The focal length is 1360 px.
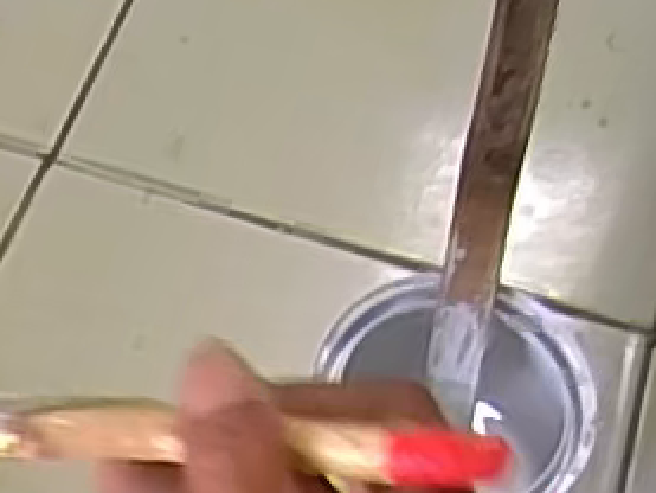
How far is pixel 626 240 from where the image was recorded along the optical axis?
68.3cm

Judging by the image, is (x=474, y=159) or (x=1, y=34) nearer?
(x=474, y=159)

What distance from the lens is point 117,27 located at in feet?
2.428

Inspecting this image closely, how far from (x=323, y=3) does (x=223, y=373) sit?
46.1cm

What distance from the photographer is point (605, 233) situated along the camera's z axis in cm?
68.8

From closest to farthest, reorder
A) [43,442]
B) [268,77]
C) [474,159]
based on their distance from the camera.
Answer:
[43,442] → [474,159] → [268,77]

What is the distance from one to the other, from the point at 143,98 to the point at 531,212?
20.9 cm

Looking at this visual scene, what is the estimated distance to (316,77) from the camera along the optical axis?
28.14 inches

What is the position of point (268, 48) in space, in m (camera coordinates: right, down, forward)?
(-0.031, -0.105, 0.731)

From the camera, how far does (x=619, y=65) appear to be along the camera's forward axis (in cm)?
76.1

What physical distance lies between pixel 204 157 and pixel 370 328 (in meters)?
0.206

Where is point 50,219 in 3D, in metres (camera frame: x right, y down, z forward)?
(-0.136, -0.013, 0.674)

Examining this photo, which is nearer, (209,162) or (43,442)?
(43,442)

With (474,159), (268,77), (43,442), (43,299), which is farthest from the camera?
(268,77)

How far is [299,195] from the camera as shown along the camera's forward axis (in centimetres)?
67.6

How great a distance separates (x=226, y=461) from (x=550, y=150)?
18.18 inches

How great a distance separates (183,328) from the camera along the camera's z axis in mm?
644

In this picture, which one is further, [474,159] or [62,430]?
[474,159]

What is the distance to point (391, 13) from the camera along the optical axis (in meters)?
0.737

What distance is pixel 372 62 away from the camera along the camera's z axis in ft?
2.349

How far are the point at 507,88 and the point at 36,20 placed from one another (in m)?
0.336

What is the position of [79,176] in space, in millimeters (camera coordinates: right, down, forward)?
(-124, -35, 688)

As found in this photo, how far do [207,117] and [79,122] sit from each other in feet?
0.214
